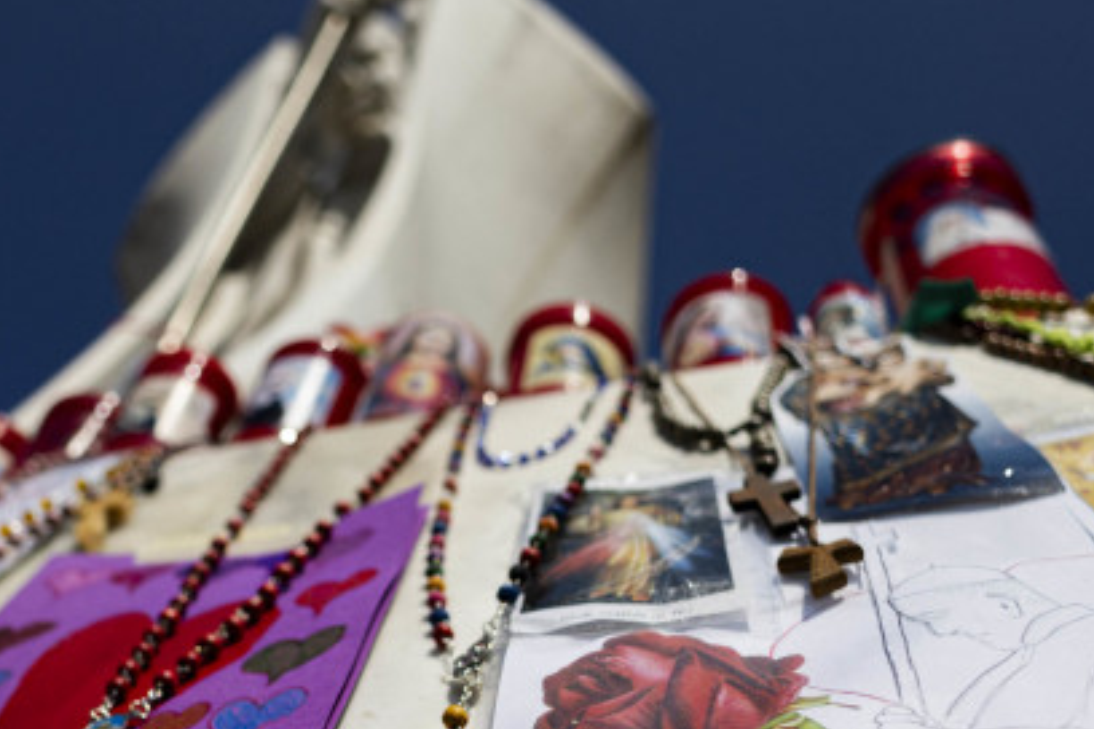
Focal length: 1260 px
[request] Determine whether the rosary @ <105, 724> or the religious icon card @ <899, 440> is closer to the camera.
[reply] The rosary
